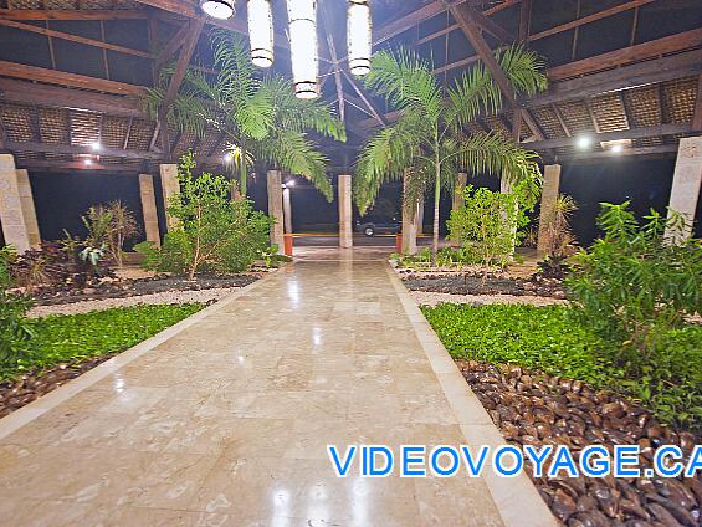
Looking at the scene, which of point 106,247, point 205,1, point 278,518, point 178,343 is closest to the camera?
point 278,518

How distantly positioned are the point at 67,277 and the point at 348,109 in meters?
9.99

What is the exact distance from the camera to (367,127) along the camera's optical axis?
12.4 meters

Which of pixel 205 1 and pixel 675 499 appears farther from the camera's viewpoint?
pixel 205 1

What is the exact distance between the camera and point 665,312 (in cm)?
262

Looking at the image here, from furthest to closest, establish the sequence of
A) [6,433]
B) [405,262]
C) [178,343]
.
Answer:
[405,262] → [178,343] → [6,433]

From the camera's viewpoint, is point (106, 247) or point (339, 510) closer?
point (339, 510)

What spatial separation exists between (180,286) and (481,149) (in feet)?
22.1

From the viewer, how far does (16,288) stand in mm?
6305

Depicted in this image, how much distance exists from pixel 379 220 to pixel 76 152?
48.2 feet

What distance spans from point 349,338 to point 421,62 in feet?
30.7

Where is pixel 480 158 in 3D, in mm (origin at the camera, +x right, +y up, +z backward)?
(2767, 2256, -7462)

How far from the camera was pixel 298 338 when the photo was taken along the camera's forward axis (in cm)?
378

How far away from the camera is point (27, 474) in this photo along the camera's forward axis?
1761mm

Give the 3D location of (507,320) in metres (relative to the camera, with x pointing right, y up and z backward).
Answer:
(2.01, -0.73, -4.47)

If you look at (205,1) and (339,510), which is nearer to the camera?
(339,510)

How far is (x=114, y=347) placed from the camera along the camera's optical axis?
3.61 metres

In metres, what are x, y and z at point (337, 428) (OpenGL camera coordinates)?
(-0.09, -1.02, -2.14)

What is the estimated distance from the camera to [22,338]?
129 inches

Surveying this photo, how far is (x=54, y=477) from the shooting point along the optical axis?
1.73 m

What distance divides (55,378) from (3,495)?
1584 millimetres

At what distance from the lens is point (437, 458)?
189cm

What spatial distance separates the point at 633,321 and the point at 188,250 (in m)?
7.22
